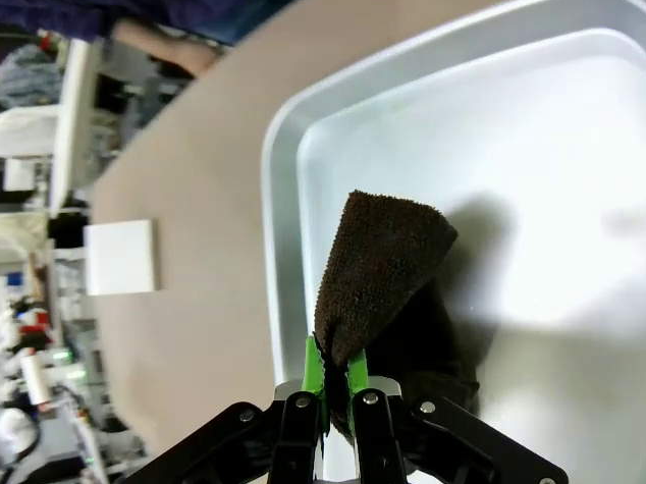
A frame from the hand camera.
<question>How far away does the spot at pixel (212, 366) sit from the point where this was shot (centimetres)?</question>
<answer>About 40.6 cm.</answer>
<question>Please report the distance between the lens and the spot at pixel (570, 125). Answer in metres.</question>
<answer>The camera is 0.159 m from the spot at pixel (570, 125).</answer>
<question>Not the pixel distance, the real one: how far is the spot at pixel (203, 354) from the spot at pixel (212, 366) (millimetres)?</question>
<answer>It comes to 23 mm.</answer>
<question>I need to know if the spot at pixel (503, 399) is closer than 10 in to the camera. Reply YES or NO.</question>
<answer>YES</answer>
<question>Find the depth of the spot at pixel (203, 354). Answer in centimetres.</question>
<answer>That's 42.0 cm.</answer>
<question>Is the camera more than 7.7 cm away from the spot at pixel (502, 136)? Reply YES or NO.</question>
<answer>YES</answer>
